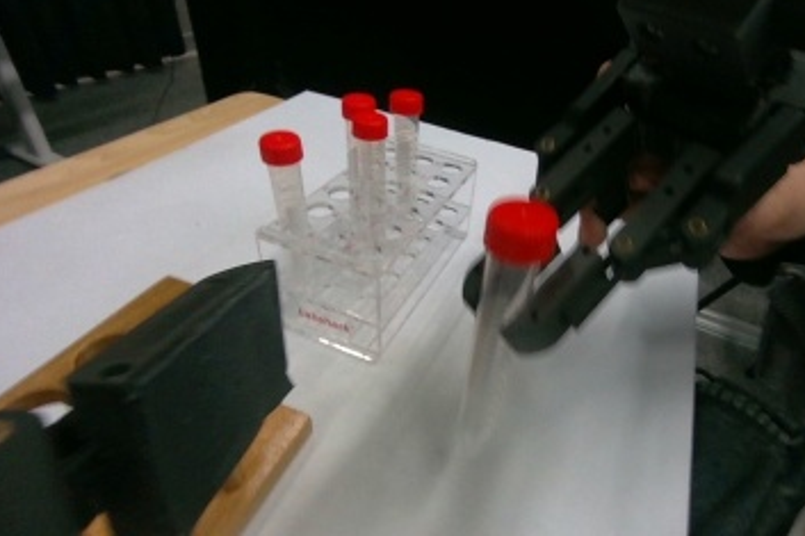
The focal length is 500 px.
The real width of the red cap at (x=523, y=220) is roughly 2 cm.
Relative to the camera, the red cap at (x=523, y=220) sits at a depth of 14 cm.
